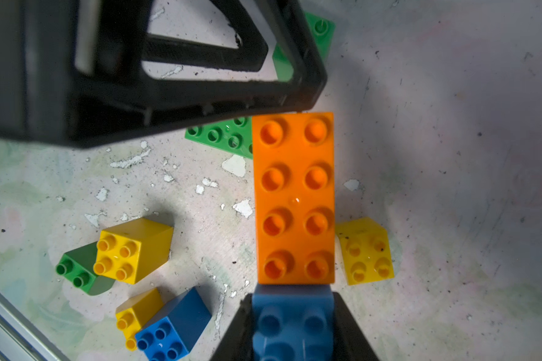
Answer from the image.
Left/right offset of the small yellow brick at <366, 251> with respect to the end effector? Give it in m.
From here, 0.052 m right.
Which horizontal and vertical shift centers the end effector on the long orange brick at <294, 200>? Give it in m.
0.002 m right and 0.045 m up, then it's aligned.
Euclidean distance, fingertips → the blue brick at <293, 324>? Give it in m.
Looks like 0.017 m.
